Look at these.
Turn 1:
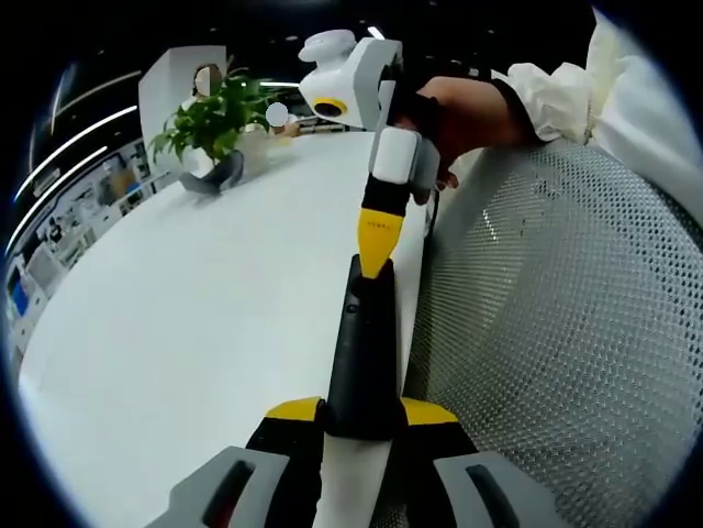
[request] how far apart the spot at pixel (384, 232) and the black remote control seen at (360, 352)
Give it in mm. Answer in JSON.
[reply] {"estimate_mm": 76}
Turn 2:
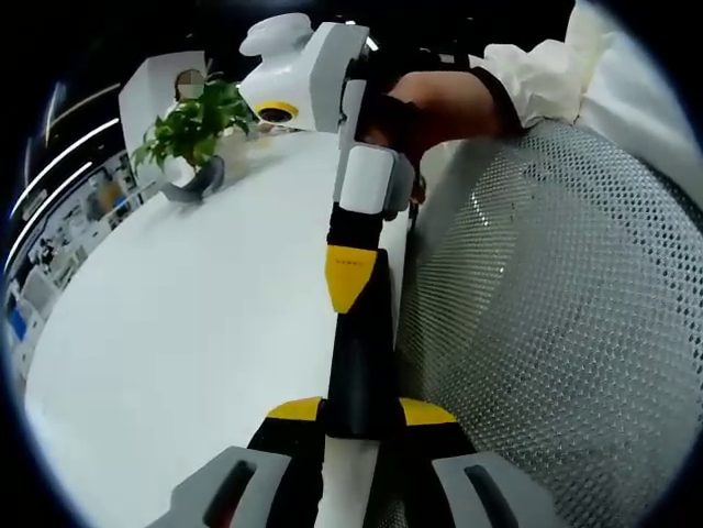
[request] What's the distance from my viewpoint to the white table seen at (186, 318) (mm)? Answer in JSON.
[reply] {"estimate_mm": 177}
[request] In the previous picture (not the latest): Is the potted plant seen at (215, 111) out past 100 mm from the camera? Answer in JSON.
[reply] {"estimate": true}
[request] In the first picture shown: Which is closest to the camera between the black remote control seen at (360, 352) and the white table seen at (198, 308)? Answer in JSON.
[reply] {"estimate": "black remote control"}
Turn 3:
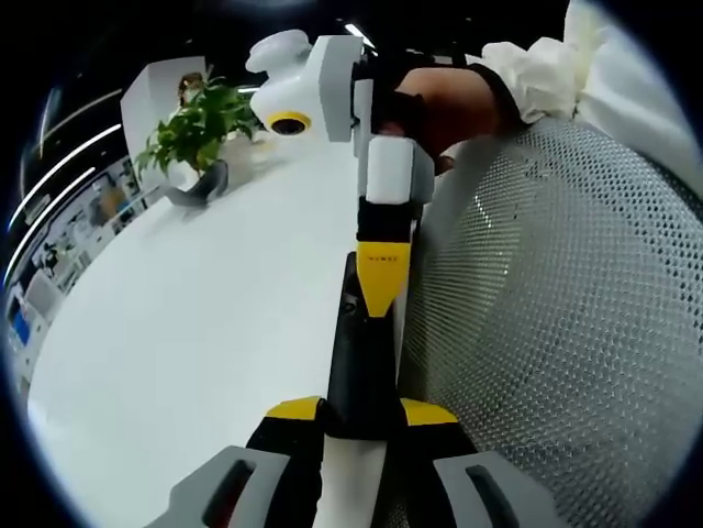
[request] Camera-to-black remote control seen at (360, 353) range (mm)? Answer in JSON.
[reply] {"estimate_mm": 121}
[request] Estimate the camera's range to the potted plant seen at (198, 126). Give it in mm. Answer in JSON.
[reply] {"estimate_mm": 346}
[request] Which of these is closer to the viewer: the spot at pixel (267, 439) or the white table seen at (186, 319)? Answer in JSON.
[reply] {"estimate": "spot at pixel (267, 439)"}
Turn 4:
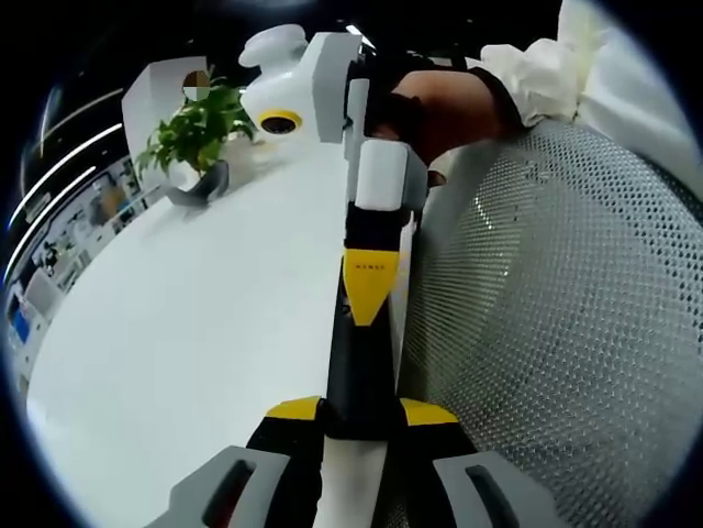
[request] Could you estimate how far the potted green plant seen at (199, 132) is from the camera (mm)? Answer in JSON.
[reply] {"estimate_mm": 360}
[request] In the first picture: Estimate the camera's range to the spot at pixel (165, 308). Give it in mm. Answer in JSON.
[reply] {"estimate_mm": 181}
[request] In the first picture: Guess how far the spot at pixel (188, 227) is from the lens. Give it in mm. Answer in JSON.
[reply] {"estimate_mm": 322}
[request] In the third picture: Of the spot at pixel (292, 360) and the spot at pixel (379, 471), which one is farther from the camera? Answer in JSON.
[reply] {"estimate": "spot at pixel (292, 360)"}
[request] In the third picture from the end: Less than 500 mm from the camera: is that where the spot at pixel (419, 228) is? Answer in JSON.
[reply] {"estimate": true}
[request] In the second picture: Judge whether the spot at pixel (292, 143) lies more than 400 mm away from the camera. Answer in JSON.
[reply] {"estimate": true}
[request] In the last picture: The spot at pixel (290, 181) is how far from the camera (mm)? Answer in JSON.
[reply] {"estimate_mm": 449}
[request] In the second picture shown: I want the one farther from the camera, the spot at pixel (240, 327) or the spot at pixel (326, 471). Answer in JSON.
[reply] {"estimate": "spot at pixel (240, 327)"}
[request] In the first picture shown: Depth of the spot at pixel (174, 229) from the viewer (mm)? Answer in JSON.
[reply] {"estimate_mm": 322}
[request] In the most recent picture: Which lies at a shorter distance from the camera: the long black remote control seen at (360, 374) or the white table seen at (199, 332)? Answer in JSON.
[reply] {"estimate": "long black remote control"}
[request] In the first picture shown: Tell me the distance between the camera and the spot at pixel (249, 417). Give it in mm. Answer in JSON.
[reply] {"estimate_mm": 115}
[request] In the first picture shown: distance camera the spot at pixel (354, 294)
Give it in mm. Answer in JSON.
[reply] {"estimate_mm": 163}
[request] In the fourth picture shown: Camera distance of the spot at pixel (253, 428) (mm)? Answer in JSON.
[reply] {"estimate_mm": 112}
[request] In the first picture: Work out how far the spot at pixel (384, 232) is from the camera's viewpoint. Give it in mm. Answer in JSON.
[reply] {"estimate_mm": 146}
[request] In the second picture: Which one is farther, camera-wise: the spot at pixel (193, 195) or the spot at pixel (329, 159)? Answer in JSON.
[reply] {"estimate": "spot at pixel (329, 159)"}
